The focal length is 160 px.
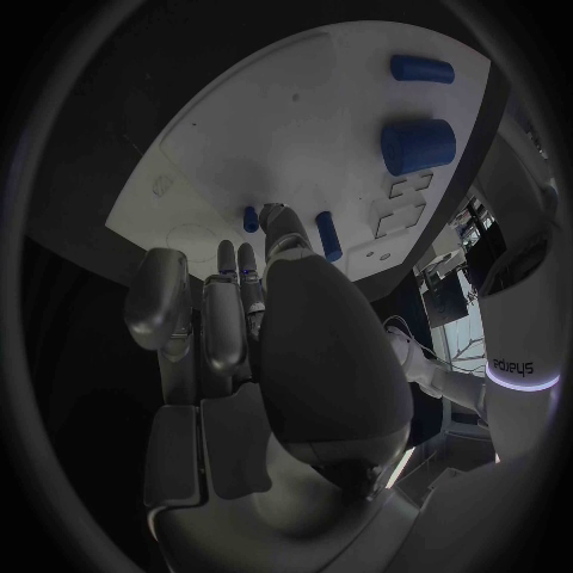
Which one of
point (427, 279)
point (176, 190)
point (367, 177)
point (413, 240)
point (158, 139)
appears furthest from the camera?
point (427, 279)

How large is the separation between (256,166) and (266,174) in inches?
0.40

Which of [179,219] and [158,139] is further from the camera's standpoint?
[179,219]

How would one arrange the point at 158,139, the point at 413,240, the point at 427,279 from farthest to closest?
the point at 427,279 > the point at 413,240 > the point at 158,139

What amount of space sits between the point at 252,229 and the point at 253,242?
0.150 ft

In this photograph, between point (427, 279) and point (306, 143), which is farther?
point (427, 279)

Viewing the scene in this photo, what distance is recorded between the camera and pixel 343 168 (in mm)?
112

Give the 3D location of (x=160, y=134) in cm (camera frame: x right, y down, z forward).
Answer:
(-7.6, -7.6, 6.5)

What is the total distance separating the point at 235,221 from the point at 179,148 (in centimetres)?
7.1

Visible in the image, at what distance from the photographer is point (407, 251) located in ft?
0.946

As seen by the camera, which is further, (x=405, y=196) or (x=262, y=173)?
(x=405, y=196)

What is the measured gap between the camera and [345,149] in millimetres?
102

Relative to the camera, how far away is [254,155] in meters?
0.092

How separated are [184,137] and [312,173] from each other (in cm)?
9.1

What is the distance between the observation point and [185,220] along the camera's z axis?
13.2cm

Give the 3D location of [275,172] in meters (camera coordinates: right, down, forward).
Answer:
(-0.005, -0.066, 0.106)

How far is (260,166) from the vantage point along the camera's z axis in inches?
3.92

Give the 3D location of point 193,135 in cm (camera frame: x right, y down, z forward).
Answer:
(-5.1, -6.9, 6.8)

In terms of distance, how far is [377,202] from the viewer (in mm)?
153

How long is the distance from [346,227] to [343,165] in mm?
88

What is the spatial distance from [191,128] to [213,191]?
4.2cm

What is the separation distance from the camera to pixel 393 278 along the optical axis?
0.448 m

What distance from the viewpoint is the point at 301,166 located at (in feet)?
0.347
